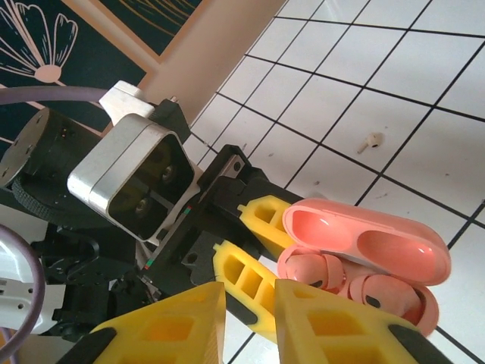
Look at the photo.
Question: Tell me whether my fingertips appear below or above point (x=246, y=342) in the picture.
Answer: above

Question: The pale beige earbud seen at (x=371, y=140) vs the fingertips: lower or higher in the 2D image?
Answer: higher

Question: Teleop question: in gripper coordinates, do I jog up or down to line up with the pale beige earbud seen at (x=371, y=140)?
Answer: down

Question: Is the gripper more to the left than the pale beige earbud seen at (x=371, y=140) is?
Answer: yes

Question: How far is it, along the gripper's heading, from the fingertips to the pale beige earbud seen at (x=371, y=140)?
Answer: around 28.5cm

